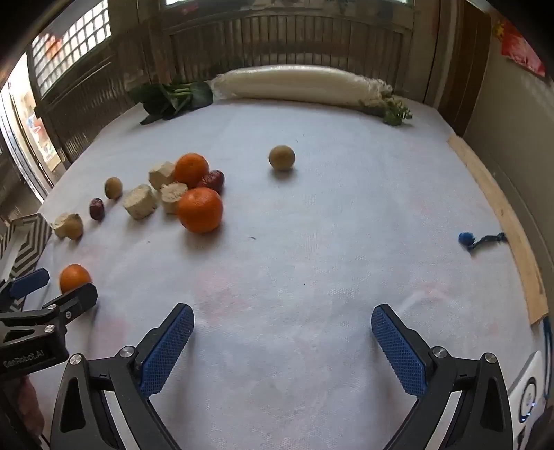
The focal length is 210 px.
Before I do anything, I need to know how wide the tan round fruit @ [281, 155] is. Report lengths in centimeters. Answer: 2.3
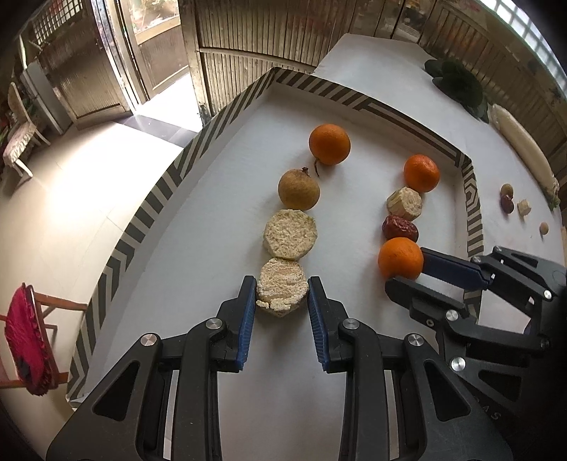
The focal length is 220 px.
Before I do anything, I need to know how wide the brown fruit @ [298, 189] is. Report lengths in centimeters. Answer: 2.4
